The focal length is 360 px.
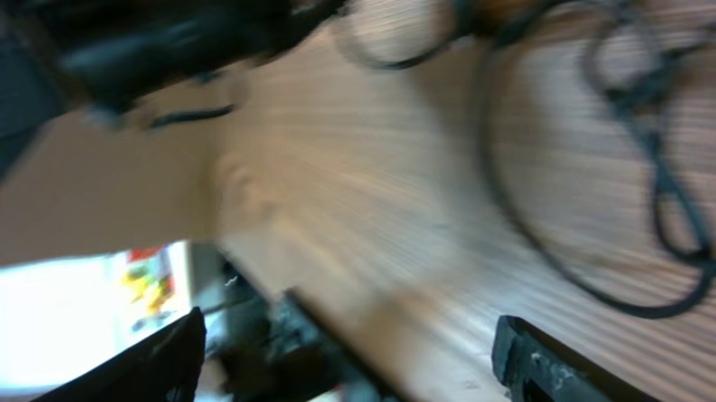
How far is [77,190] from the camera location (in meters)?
0.684

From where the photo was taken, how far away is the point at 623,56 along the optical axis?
0.192m

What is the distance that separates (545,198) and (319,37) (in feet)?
1.023

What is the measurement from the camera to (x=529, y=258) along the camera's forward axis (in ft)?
0.818

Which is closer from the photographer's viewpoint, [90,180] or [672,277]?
[672,277]

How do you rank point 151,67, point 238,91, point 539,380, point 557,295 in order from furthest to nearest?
point 238,91, point 557,295, point 151,67, point 539,380

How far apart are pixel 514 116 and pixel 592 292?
0.399 feet

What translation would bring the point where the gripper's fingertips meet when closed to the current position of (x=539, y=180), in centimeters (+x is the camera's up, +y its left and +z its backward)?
(4.8, -12.1, -14.2)

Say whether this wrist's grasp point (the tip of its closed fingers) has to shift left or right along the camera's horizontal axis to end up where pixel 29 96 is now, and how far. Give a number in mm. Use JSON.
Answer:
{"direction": "left", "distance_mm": 168}

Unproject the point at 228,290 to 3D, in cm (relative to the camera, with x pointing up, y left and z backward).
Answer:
(-51.8, 71.3, -205.4)

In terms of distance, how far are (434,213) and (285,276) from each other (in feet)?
1.120

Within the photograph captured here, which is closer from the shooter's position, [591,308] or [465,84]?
[591,308]

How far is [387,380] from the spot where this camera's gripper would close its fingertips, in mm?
348

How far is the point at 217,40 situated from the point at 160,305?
215.3 cm

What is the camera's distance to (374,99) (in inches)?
14.04

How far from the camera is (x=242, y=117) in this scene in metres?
0.647

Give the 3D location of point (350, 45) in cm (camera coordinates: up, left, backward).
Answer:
(16.0, 0.4, -37.5)

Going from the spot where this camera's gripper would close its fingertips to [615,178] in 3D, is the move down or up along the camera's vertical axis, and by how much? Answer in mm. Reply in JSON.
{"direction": "up", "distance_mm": 47}

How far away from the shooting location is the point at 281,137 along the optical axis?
0.533 m

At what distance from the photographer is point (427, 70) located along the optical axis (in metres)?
0.299

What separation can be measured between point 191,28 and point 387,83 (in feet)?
0.596

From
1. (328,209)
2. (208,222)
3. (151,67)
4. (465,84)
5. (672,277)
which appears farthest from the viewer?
(208,222)

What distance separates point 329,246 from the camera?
1.517 feet

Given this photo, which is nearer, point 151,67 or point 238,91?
point 151,67

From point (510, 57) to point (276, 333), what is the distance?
499mm

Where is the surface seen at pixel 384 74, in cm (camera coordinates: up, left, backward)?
(11.9, -2.8, -34.2)

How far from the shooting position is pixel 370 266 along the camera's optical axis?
397 millimetres
